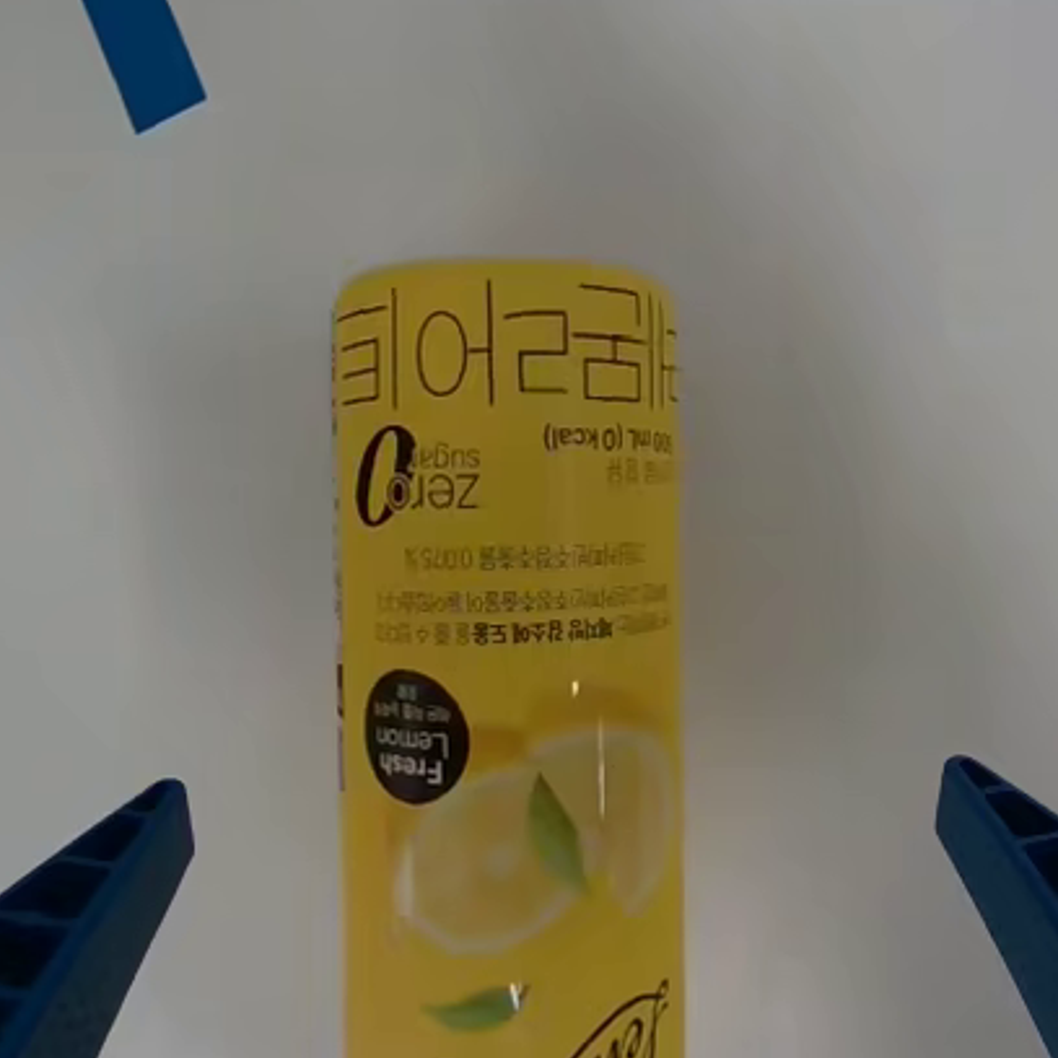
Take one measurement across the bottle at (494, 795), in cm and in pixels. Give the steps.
Physical size ≈ 5.9 cm
Opposite edges: (343, 798), (682, 793)
Apparent size = √((682 − 343)² + (798 − 793)²) = 339 px
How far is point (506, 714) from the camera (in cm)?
16.1
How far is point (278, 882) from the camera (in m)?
0.23
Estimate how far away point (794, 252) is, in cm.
21.6
